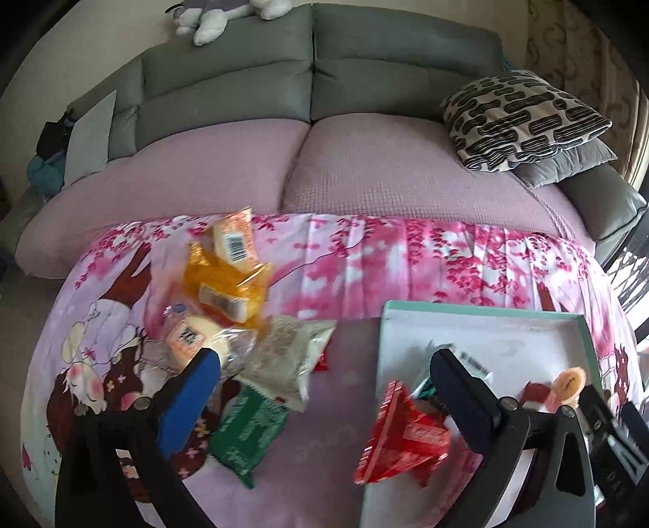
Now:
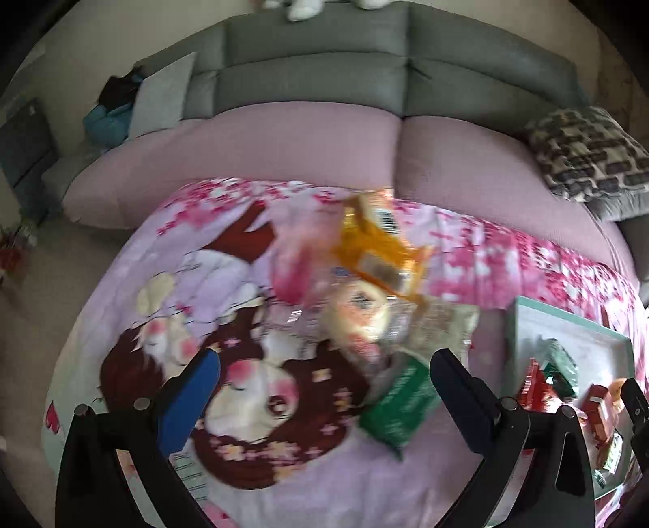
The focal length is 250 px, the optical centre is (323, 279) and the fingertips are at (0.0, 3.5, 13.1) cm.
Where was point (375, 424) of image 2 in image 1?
[217, 451]
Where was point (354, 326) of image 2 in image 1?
[185, 360]
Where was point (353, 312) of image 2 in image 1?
[182, 347]
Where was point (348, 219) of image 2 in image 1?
[193, 254]
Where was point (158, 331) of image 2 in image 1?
[77, 374]
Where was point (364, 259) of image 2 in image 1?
[201, 292]
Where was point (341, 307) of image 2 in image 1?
[174, 343]
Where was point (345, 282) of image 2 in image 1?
[180, 318]
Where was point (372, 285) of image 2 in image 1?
[206, 317]
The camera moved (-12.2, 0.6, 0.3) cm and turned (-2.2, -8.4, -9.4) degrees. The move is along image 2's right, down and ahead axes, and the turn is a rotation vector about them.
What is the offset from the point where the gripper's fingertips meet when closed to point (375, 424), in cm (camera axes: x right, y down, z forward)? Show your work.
In image 1: (217, 451)
Lens distortion: too large to triangulate
Depth by eye ~ 16.4 cm
Right of the camera ~ 4.0 cm
Down from the camera ~ 11.0 cm
From the fingertips = (right, down, depth) - fingertips = (4.0, 11.0, 16.4) - (0.0, 3.5, 13.1) = (4.0, 7.5, 3.3) cm
Between the fingers? no
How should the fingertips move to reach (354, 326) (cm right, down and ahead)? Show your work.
In image 1: (185, 360)
Lens distortion: too large to triangulate
Depth by eye ~ 19.1 cm
Right of the camera = (x - centre x) * depth / focal length = (354 - 323) * 19.1 / 250 = 2.4 cm
Down from the camera = (y - centre y) * depth / focal length = (326 - 279) * 19.1 / 250 = 3.6 cm
From the fingertips = (right, down, depth) - fingertips = (2.4, 3.6, 19.1) - (0.0, 3.5, 13.1) = (2.4, 0.1, 6.0) cm
Between the fingers? no
